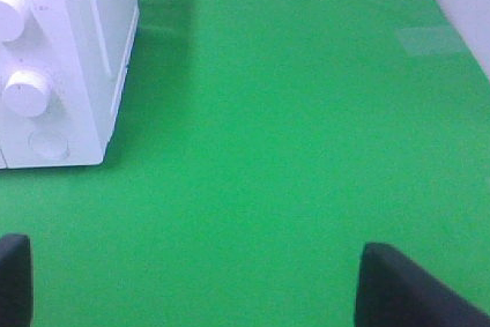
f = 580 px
For a straight-on approach to the round white button near [0, 10], shift the end effector 14 cm left and 0 cm up.
In the gripper's forward direction, the gap from the tips to the round white button near [0, 10] measures 32 cm.
